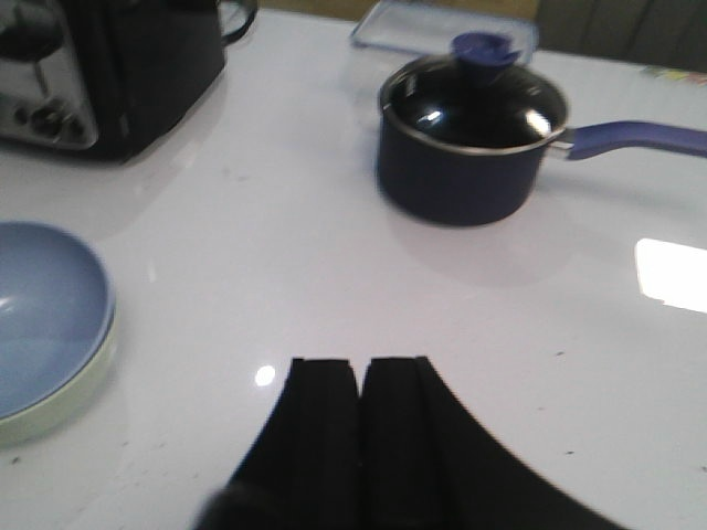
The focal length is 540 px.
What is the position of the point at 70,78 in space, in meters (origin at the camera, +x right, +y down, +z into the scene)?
(-0.248, -0.154, 0.487)

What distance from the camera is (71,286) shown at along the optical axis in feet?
1.27

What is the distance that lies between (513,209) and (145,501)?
1.290 ft

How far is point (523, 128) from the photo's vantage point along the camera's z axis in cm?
47.6

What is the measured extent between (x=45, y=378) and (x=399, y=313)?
257mm

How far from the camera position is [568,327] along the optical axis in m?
0.44

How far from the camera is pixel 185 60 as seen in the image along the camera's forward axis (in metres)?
0.61

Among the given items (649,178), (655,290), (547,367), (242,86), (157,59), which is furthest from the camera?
(242,86)

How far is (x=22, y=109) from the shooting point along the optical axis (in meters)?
0.53

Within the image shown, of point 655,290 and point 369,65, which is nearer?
point 655,290

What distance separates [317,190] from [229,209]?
0.09m

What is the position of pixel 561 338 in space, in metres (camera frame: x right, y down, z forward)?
(0.168, 0.068, 0.434)

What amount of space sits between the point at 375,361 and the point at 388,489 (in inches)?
1.68

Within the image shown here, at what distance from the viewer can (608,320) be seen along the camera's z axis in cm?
44.9

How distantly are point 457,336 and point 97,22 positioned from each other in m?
0.40

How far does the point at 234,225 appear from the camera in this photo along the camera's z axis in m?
0.51

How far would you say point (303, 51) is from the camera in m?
0.78

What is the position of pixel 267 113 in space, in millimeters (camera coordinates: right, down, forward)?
(-99, -168, 660)

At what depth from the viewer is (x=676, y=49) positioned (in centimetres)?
130.5

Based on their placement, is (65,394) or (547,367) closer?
(65,394)

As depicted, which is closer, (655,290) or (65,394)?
(65,394)

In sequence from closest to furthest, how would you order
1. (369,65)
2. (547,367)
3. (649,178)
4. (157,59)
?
(547,367) → (157,59) → (649,178) → (369,65)

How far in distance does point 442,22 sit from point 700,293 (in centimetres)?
40.8
